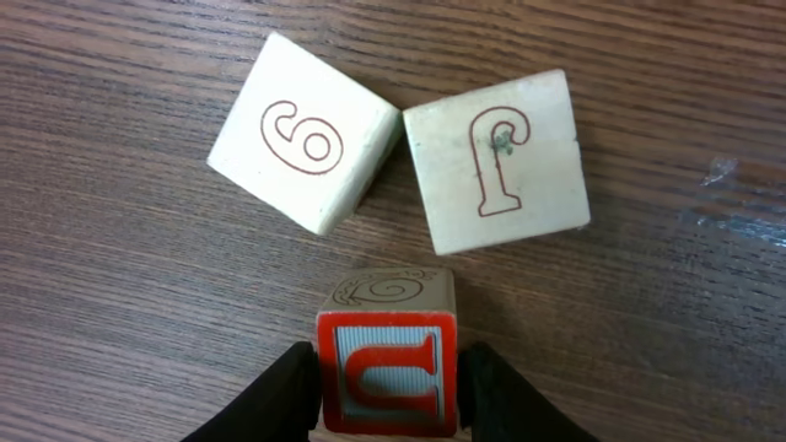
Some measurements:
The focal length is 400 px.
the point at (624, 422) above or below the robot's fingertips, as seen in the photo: below
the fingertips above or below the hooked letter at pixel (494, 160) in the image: below
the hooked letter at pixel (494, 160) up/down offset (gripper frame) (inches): 2.0 up
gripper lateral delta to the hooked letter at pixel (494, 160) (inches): 0.8 right
